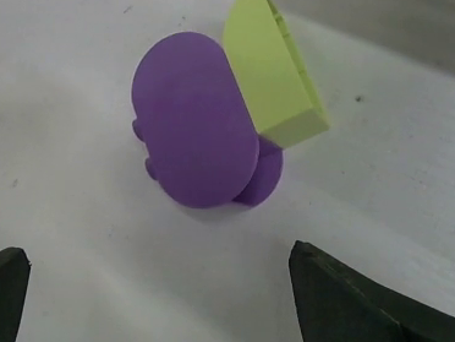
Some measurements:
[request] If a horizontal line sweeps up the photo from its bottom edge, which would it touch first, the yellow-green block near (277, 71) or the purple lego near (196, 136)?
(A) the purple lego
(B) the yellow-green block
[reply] A
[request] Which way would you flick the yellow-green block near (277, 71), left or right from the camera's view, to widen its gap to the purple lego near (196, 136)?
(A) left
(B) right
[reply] B
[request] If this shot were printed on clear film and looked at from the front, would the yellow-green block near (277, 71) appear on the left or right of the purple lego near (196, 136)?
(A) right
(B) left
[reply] A
